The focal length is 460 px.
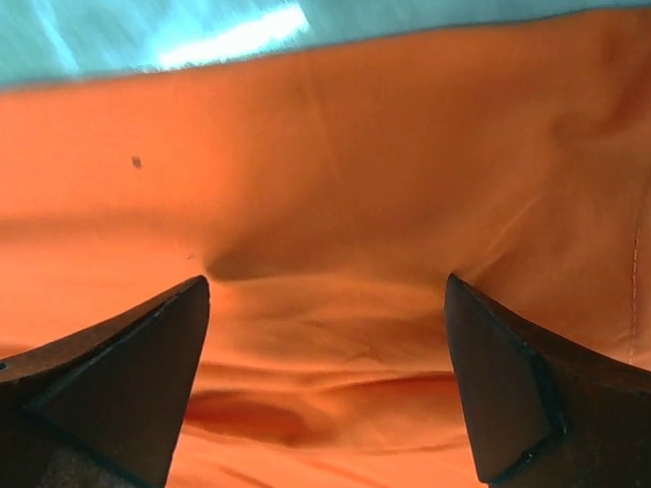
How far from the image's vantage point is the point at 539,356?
8.2 cm

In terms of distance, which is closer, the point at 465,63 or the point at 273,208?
the point at 465,63

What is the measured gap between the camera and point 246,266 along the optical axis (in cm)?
15.1

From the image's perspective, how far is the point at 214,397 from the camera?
0.18 metres

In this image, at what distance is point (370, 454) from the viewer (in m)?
0.17

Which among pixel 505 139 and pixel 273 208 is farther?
pixel 273 208

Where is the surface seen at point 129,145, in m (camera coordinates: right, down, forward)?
(-0.061, -0.031, 0.143)

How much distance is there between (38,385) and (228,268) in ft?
0.28

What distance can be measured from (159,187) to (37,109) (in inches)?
1.78

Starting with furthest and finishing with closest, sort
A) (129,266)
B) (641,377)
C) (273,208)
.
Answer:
(129,266) > (273,208) > (641,377)

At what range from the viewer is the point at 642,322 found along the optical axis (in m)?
0.13

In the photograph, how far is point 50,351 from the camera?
3.46 inches

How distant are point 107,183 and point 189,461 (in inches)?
5.04

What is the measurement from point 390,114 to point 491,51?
29 millimetres

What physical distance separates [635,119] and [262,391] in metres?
0.15

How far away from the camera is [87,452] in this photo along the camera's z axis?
0.08 m

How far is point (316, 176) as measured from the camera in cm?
13.5

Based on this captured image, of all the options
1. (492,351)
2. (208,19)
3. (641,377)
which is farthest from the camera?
(208,19)

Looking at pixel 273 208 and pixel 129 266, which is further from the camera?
pixel 129 266

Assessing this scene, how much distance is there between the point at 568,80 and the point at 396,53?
0.04 metres

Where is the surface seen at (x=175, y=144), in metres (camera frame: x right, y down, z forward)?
(-0.045, -0.030, 0.139)

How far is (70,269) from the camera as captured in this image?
17.3cm

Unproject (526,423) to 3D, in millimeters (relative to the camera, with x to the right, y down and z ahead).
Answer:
(36, 33, 82)
